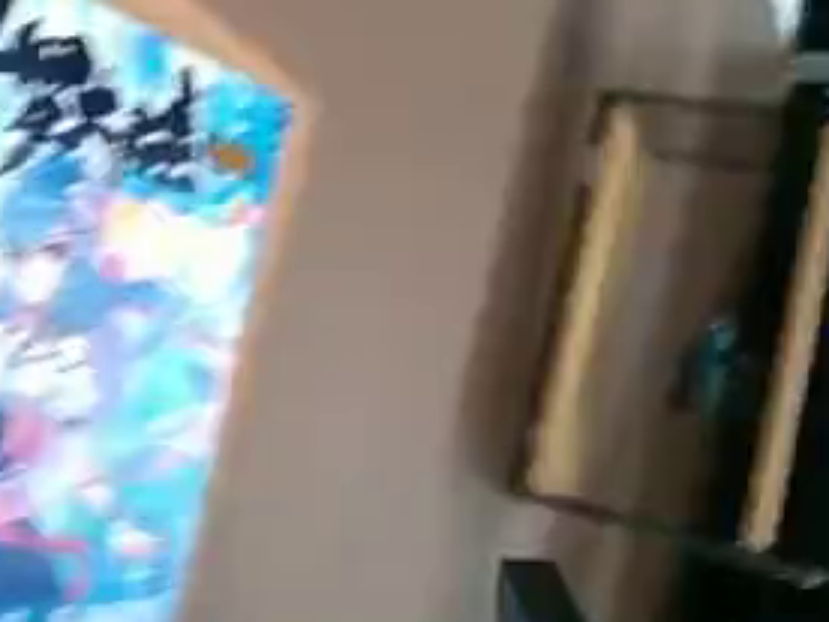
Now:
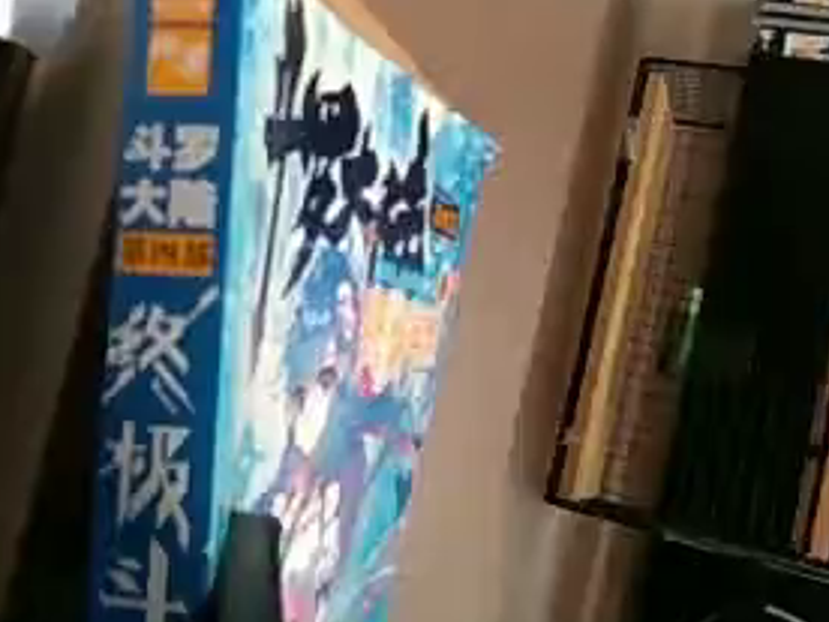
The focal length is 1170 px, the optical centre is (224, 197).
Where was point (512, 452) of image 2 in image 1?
[454, 429]
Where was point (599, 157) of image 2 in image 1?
[550, 178]
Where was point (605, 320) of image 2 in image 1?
[569, 328]
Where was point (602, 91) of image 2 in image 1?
[550, 118]
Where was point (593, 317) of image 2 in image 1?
[557, 325]
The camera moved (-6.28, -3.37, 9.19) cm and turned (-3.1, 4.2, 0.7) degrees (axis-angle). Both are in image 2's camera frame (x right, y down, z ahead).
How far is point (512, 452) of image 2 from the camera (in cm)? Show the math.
Same point in image 1: (454, 429)
Lens distortion: small
Without the rotation = (454, 429) rotated by (3.1, -4.2, -0.7) degrees = (367, 359)
Shift in x = 367 - 512 = -145 px
Pixels from centre = 367 - 224 = 143 px
Depth = (focal length * move right - pixels from centre * move ahead) / shift = (1170 * (-6.28) - 143 * 9.19) / (-145) = (-7347.6 - 1314.17) / (-145) = -8661.77 / (-145) = 59.7 cm
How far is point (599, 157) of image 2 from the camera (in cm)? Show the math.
Same point in image 1: (550, 178)
Lens distortion: small
Without the rotation = (550, 178) rotated by (3.1, -4.2, -0.7) degrees = (459, 112)
Shift in x = 459 - 599 = -140 px
Pixels from centre = 459 - 224 = 235 px
Depth = (focal length * move right - pixels from centre * move ahead) / shift = (1170 * (-6.28) - 235 * 9.19) / (-140) = (-7347.6 - 2159.65) / (-140) = -9507.25 / (-140) = 67.9 cm
